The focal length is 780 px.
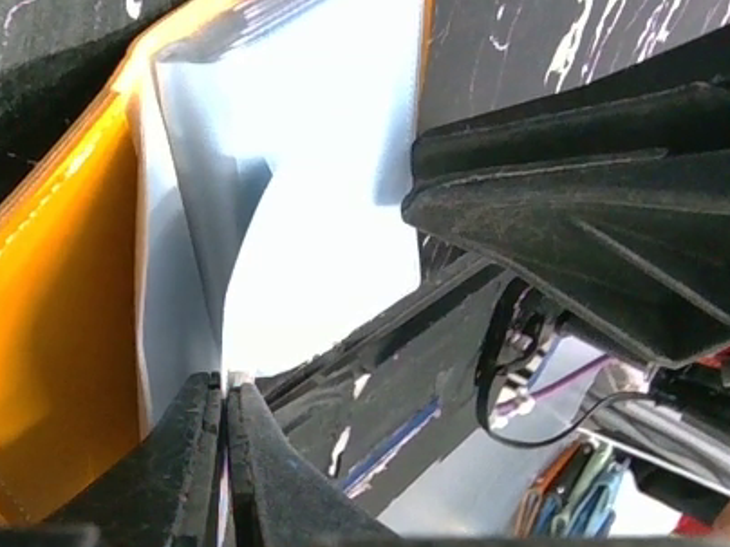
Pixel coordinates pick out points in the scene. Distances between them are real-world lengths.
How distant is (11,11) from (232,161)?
0.047m

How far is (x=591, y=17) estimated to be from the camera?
32.4 centimetres

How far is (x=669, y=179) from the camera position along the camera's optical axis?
172 millimetres

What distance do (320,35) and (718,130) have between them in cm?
9.3

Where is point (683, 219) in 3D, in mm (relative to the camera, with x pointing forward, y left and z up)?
(185, -69, 12)

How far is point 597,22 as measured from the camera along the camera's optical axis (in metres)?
0.333

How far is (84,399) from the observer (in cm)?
13.5

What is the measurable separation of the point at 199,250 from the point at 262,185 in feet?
0.059

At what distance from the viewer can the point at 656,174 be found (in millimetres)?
174

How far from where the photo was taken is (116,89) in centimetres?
13.1

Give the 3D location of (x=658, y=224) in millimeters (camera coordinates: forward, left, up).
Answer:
(187, -64, 11)

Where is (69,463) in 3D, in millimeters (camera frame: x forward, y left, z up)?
(134, 53, -34)

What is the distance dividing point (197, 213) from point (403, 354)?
0.672 feet

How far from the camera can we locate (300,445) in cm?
29.5

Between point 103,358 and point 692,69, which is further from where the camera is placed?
point 692,69

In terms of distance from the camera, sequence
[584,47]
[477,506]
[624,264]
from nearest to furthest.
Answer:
[624,264] < [584,47] < [477,506]

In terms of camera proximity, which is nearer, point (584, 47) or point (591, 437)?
point (584, 47)

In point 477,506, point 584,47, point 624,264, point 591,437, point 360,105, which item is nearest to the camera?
point 360,105

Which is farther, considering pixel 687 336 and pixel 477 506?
pixel 477 506

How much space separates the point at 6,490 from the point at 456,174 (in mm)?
124

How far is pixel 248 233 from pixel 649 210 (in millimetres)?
90

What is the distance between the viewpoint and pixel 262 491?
0.291 ft

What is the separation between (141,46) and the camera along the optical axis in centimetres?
13.5
